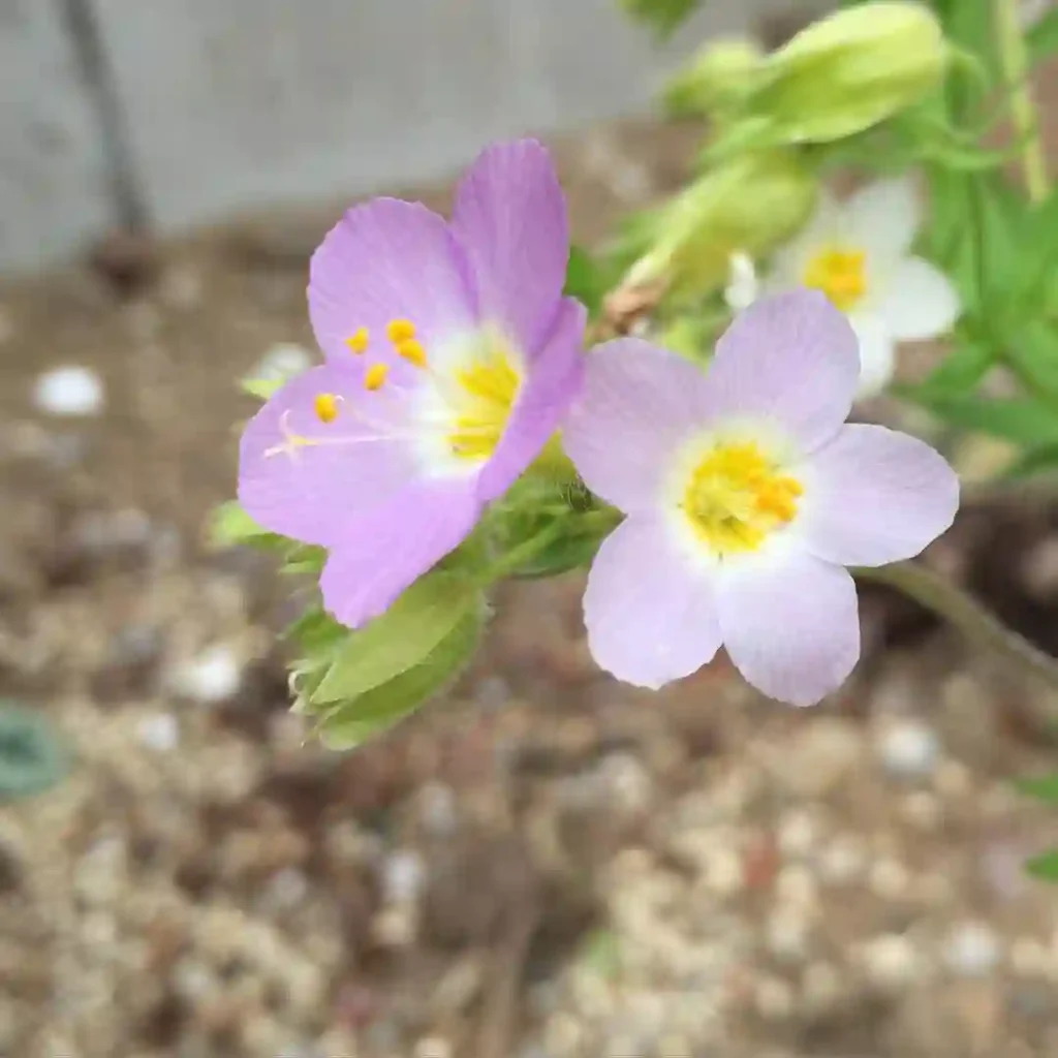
Operator: Tell me how far into the scene the polemonium carneum flower near 422,377 sits, measured from the camera. Roughly is fine. Use a full sentence.
Robot: The polemonium carneum flower near 422,377 is at a depth of 6 inches.
Operator: Is the purple petal near 516,237 nearer the camera than the white flower near 871,274, or is it the reverse? Use a full sentence.
Robot: Between the purple petal near 516,237 and the white flower near 871,274, the one more in the foreground is the purple petal.
Operator: distance camera the green flower bud near 727,220
Roughly is fine. Use a full sentence.
Robot: The distance from the camera to the green flower bud near 727,220 is 7 inches.
Operator: Range to the flower cluster near 625,432? Roughly is fine. Use a full sentence.
Robot: From where the picture was taken, the flower cluster near 625,432 is about 6 inches away.
Operator: Along the viewing direction, how far away is the surface at 841,64? Roughly is fine. Use a full sentence.
Robot: The photo places the surface at 841,64 at a depth of 7 inches.
Operator: between the surface at 339,892 and the surface at 796,607 which is further from camera
Use a full sentence.
Robot: Looking at the surface at 339,892 and the surface at 796,607, the one further back is the surface at 339,892.
Operator: Range to the surface at 662,401? Roughly is fine. Use a full sentence.
Robot: In this image, the depth of the surface at 662,401 is roughly 6 inches.
